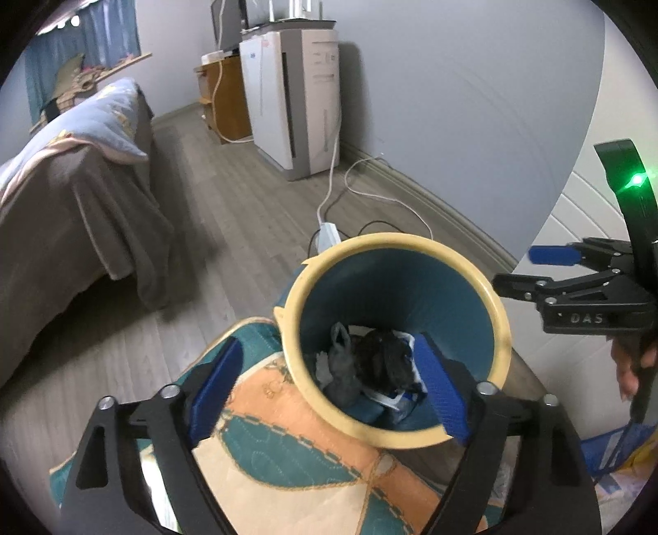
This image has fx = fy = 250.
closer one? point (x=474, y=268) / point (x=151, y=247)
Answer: point (x=474, y=268)
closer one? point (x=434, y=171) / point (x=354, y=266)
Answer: point (x=354, y=266)
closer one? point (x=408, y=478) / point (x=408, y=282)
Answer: point (x=408, y=478)
